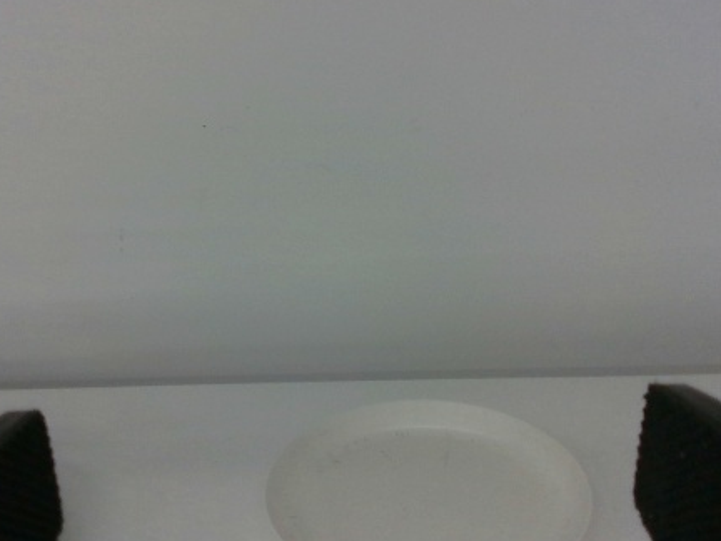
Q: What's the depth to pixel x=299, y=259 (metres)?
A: approx. 0.638 metres
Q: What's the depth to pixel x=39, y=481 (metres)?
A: approx. 0.111 metres
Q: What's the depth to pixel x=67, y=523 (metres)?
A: approx. 0.444 metres
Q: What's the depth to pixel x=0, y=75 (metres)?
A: approx. 0.581 metres
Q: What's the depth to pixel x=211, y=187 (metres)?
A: approx. 0.616 metres
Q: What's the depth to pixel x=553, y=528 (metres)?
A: approx. 0.442 metres
